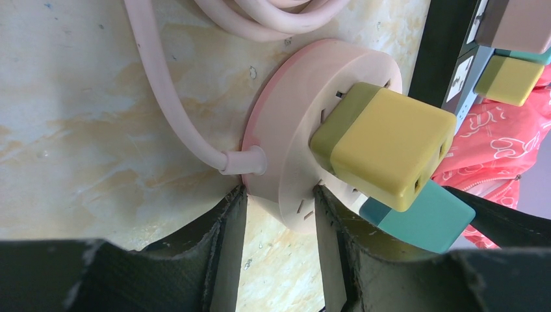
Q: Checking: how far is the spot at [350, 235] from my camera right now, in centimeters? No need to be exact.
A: It's 8 centimeters away.
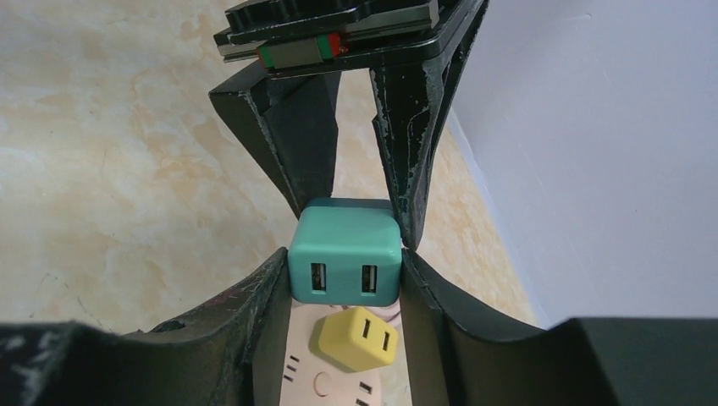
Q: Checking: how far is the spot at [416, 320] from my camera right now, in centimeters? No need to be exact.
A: It's 9 centimeters away.
